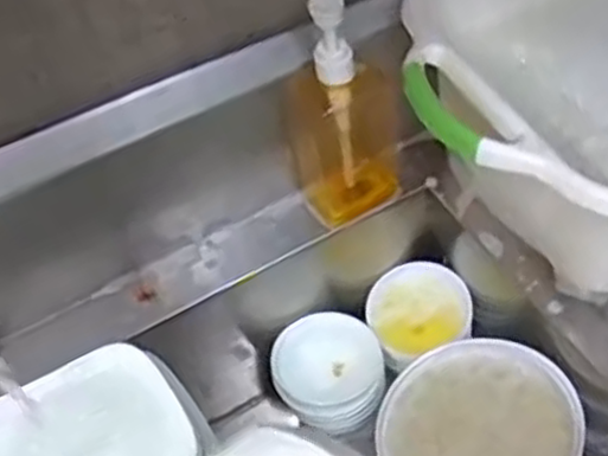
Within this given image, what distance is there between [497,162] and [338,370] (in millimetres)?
329

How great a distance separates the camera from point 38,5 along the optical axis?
0.641m

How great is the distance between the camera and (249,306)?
0.865 m

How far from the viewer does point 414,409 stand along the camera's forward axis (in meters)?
0.724

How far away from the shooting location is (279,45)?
0.730 meters

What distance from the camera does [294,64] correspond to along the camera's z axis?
740 mm

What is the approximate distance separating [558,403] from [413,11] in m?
0.362

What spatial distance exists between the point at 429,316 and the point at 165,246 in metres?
0.270

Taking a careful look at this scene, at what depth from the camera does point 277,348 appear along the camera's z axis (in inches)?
32.63

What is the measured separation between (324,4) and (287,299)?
0.322 meters

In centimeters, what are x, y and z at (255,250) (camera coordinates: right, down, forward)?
(-4.1, 2.6, 82.6)

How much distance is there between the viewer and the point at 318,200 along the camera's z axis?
31.50 inches

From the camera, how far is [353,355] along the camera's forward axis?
2.720 feet

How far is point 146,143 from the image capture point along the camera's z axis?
777 mm

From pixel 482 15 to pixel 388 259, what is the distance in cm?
26.5

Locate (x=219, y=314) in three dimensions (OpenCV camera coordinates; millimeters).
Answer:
(-89, 104, 968)

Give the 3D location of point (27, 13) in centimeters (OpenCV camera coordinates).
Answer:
(-18.0, -14.2, 64.1)

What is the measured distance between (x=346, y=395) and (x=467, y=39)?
0.359 m
